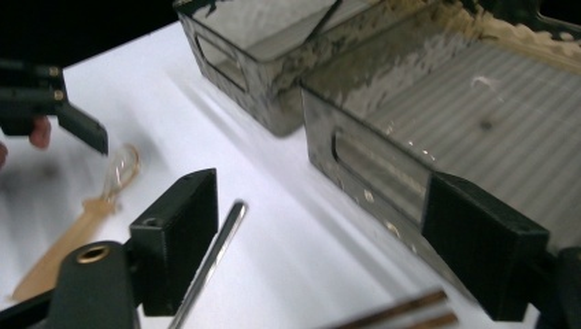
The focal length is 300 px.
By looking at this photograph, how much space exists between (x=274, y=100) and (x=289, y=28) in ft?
0.642

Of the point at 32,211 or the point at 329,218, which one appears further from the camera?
the point at 32,211

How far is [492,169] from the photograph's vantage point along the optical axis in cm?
21.4

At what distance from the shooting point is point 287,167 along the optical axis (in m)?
0.240

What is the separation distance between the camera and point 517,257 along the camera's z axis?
63mm

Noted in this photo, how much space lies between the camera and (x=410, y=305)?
16.5 cm

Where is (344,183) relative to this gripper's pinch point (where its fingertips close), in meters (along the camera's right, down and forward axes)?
(0.029, 0.006, 0.093)

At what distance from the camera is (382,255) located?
7.33 inches

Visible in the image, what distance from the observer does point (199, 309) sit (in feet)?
0.593

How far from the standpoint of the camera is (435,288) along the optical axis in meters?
0.170

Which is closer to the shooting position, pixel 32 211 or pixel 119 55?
pixel 32 211

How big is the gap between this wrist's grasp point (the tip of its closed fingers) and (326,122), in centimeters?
7.6

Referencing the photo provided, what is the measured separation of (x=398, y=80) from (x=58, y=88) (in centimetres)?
27.0

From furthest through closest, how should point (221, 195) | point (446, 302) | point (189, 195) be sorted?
point (221, 195)
point (446, 302)
point (189, 195)

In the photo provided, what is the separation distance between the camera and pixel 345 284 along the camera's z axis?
0.179 m

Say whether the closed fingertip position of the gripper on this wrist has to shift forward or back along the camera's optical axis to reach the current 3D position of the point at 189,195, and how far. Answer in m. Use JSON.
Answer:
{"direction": "back", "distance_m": 0.034}

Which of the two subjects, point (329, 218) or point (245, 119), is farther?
point (245, 119)

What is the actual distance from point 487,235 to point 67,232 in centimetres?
25.3

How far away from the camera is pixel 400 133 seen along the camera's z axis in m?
0.246

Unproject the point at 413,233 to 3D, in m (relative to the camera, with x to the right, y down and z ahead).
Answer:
(0.070, 0.040, 0.170)

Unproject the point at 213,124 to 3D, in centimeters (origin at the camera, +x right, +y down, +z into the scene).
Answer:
(-7.4, -3.9, 28.5)

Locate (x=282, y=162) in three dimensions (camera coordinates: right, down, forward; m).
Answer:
(-0.006, -0.002, 0.243)

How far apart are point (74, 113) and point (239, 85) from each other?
0.413 feet

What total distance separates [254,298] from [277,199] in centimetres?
7.0

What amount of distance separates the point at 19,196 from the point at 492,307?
0.339 m

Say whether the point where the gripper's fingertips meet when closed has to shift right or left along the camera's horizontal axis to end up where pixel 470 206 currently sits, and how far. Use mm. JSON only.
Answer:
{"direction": "right", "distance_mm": 37}

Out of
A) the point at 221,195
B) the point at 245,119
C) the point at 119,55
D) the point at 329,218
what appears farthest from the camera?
the point at 119,55
